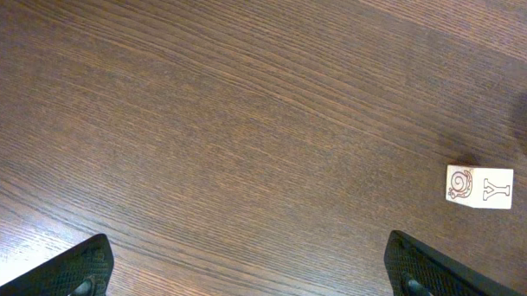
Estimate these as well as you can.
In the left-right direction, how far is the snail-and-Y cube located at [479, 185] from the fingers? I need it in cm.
Right 17.3 cm.
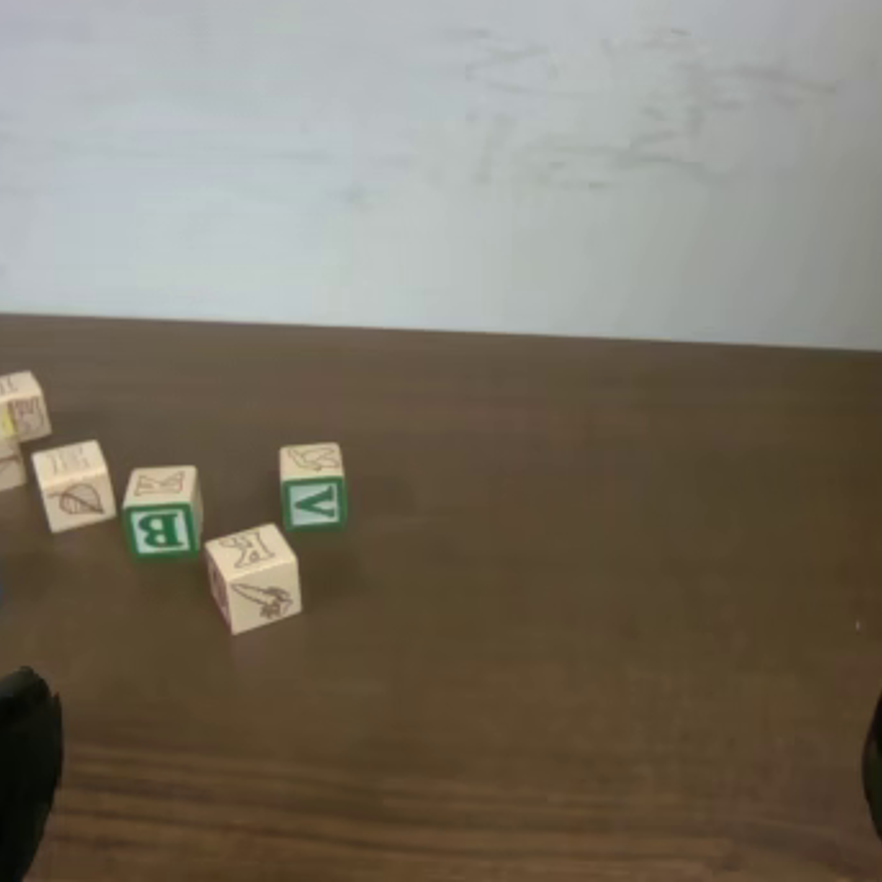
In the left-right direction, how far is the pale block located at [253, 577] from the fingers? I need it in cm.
Left 8.4 cm.
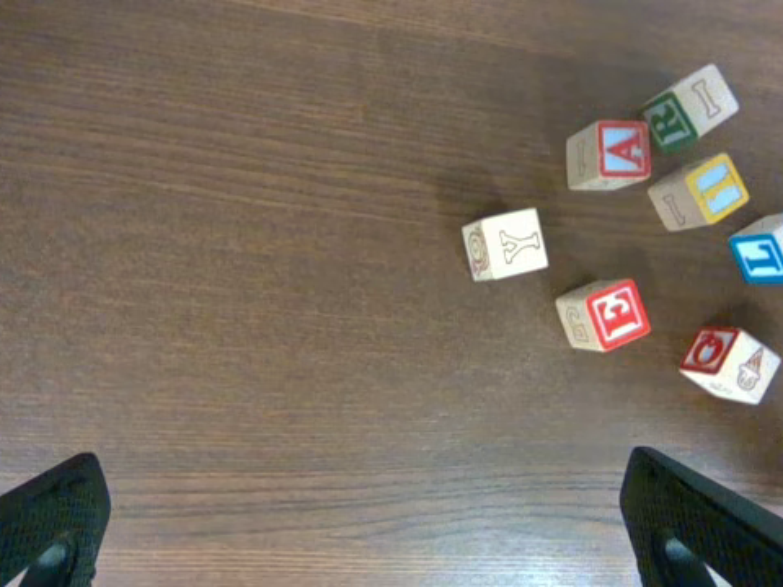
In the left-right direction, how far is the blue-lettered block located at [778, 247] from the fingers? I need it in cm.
Right 22.5 cm.
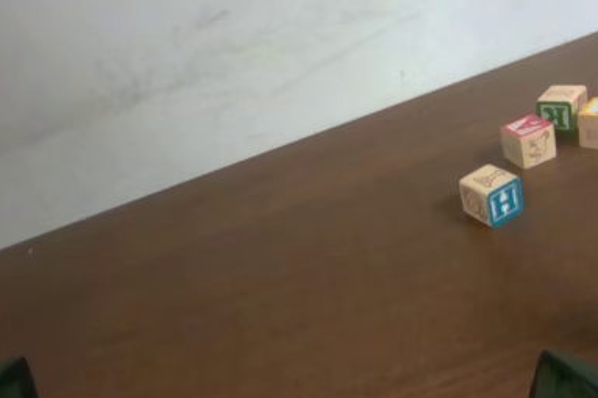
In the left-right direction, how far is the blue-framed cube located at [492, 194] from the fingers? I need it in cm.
Right 14.5 cm.
